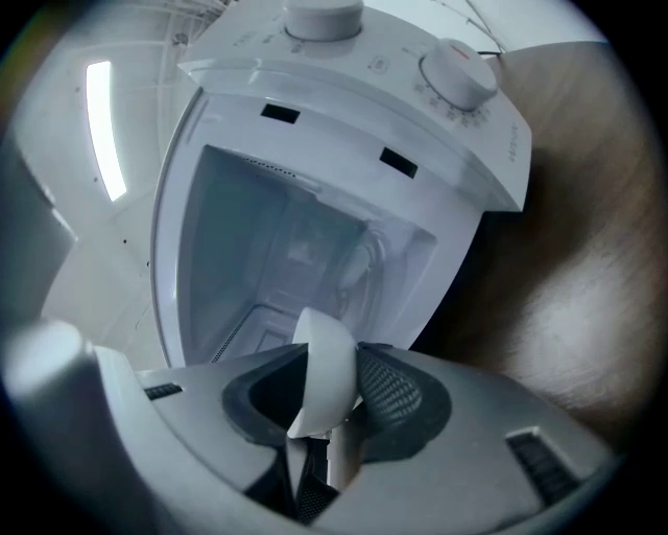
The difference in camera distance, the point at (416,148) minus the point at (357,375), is -2.5 centimeters.
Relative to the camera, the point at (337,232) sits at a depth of 35.0 centimeters.
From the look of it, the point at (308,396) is 8.3 centimeters from the camera.
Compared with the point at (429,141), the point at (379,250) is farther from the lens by 11.7 centimeters.
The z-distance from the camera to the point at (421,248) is 11.0 centimeters.
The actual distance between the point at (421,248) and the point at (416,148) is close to 6.8 centimeters.
